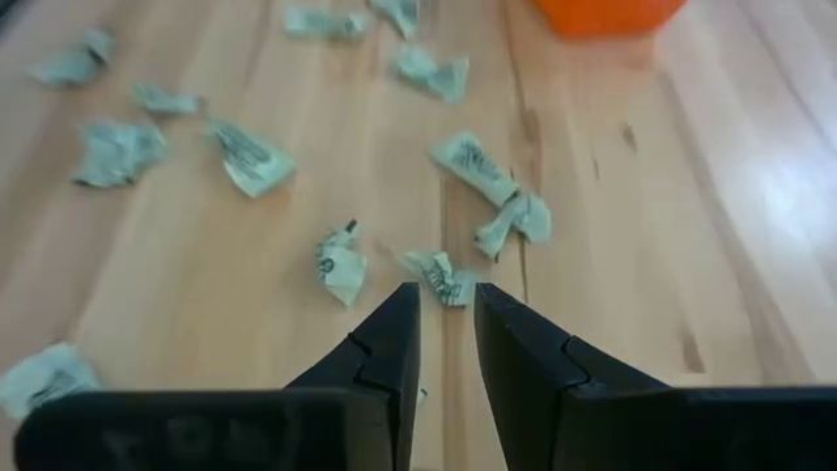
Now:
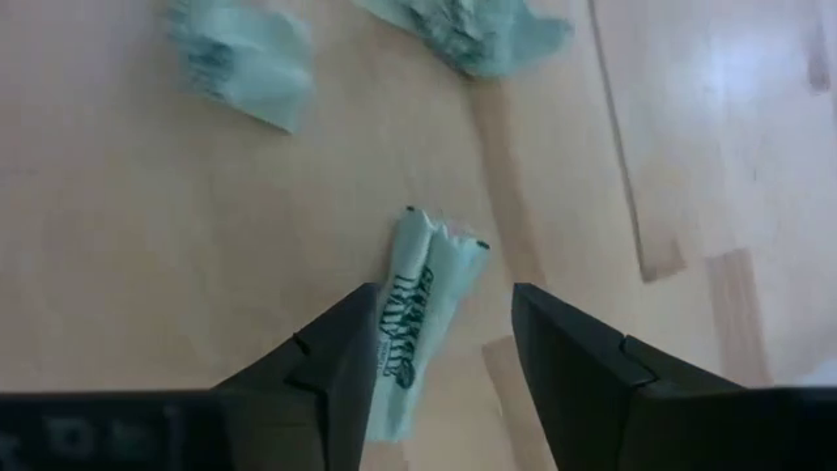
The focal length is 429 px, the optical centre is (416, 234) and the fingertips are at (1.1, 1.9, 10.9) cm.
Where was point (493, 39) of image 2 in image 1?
[459, 288]
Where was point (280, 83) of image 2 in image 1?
[349, 280]
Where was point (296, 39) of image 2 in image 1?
[361, 265]
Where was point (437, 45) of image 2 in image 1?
[432, 286]
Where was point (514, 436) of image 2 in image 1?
out of view
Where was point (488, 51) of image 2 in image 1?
[456, 293]
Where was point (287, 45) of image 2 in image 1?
[357, 266]
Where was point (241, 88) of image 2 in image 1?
[332, 278]
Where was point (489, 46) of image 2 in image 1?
[457, 291]
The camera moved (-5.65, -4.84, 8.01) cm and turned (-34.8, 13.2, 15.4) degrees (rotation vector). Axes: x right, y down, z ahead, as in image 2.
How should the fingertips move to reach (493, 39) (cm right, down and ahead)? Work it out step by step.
Match in image 1: (459, 288)
Lens distortion: small
Corrected for the turn = (459, 288) rotated by (34.8, -13.2, -15.4) degrees = (332, 10)
Disparity in x = 332 - 493 = -161 px
Pixels from centre = 332 - 416 = -84 px
Depth = (focal length * move right - pixels from centre * move ahead) / disparity = (429 * (-5.65) - (-84) * 8.01) / (-161) = (-2423.85 - (-672.84)) / (-161) = -1751.01 / (-161) = 10.9 cm
Right of the camera = (x - centre x) * depth / focal length = (493 - 416) * 10.9 / 429 = 2.0 cm
Down from the camera = (y - centre y) * depth / focal length = (39 - 234) * 10.9 / 429 = -5.0 cm
Offset = (right, down, depth) - fingertips = (2.0, -5.0, 10.9) - (1.1, 1.9, 10.9) = (0.9, -6.9, 0.0) cm
Is that point where the fingertips would close? no
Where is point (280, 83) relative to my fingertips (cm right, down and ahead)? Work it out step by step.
Match in image 1: (349, 280)
Lens distortion: small
Corrected for the turn = (349, 280) rotated by (34.8, -13.2, -15.4) degrees = (203, 32)
Disparity in x = 203 - 280 = -77 px
Pixels from centre = 203 - 416 = -213 px
Depth = (focal length * move right - pixels from centre * move ahead) / disparity = (429 * (-5.65) - (-213) * 8.01) / (-77) = (-2423.85 - (-1706.13)) / (-77) = -717.72 / (-77) = 9.3 cm
Right of the camera = (x - centre x) * depth / focal length = (280 - 416) * 9.3 / 429 = -2.9 cm
Down from the camera = (y - centre y) * depth / focal length = (83 - 234) * 9.3 / 429 = -3.3 cm
Offset = (right, down, depth) - fingertips = (-2.9, -3.3, 9.3) - (1.1, 1.9, 10.9) = (-4.0, -5.2, -1.6) cm
Is that point where the fingertips would close? no
